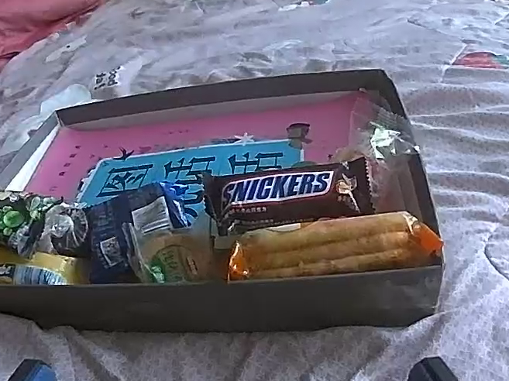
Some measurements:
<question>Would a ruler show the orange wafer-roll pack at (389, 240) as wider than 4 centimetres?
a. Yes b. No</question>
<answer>b. No</answer>
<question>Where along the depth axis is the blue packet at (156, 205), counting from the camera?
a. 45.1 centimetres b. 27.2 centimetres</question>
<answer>b. 27.2 centimetres</answer>
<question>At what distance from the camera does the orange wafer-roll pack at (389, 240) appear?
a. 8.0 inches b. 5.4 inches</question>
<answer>a. 8.0 inches</answer>
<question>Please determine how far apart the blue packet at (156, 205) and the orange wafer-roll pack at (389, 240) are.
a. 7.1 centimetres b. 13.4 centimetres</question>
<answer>b. 13.4 centimetres</answer>
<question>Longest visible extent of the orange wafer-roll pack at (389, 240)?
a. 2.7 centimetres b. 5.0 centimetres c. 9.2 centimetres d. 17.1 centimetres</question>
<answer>c. 9.2 centimetres</answer>
